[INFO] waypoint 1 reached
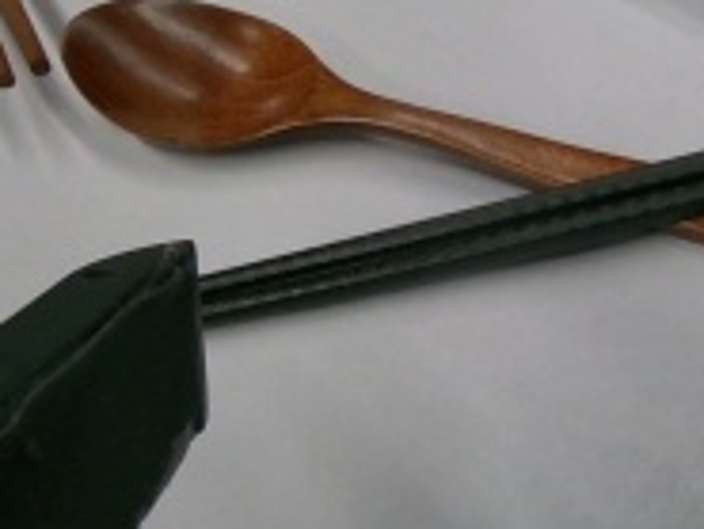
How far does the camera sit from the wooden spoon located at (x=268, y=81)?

Somewhere near 19.2 cm.

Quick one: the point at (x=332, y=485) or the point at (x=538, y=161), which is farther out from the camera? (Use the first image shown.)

The point at (x=538, y=161) is the farther one.

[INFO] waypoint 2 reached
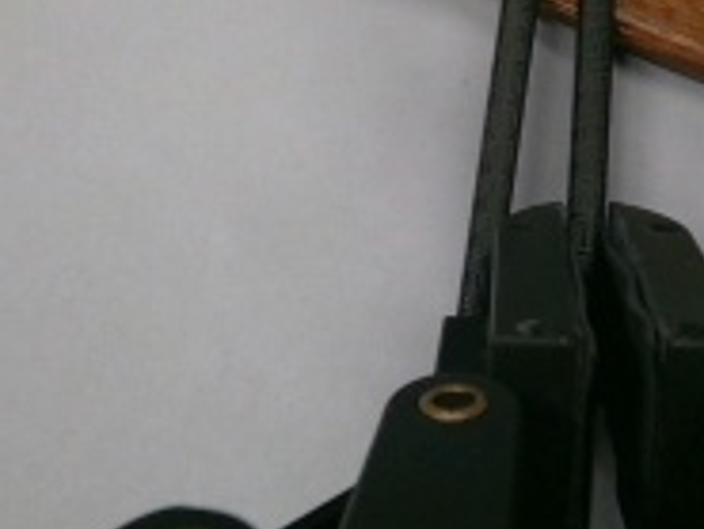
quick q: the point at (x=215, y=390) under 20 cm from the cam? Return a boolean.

True

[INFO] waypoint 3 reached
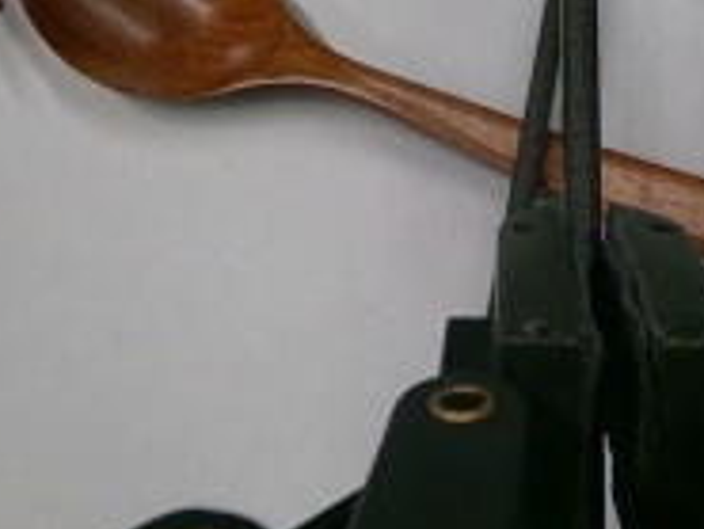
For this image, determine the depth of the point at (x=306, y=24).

Around 19.6 cm.

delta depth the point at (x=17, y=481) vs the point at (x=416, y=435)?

About 9.9 cm.

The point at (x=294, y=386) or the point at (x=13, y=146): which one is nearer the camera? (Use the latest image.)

The point at (x=294, y=386) is closest.

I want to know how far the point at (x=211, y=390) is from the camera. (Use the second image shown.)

I'd estimate 11.7 cm.

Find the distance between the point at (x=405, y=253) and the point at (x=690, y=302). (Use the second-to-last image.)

Roughly 5.0 cm.

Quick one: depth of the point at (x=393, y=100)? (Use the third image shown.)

Roughly 16.8 cm from the viewpoint.

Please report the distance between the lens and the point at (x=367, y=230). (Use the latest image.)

Roughly 16.8 cm.

